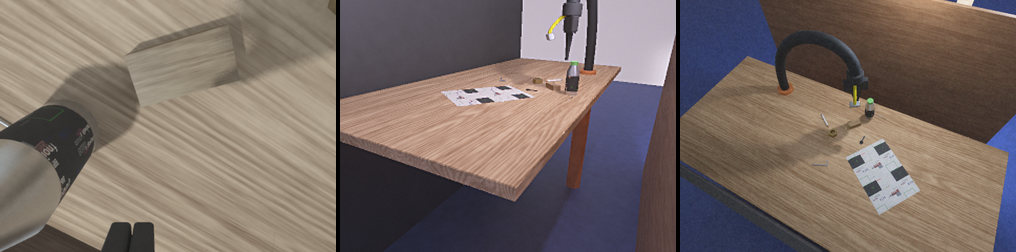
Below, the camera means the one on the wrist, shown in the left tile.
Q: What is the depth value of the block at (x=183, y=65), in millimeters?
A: About 171 mm
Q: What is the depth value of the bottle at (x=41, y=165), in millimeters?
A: About 129 mm
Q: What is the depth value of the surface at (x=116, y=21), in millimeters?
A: About 183 mm
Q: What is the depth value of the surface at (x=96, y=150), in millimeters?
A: About 215 mm
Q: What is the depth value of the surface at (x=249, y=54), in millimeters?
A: About 187 mm
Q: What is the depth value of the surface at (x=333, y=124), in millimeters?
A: About 203 mm
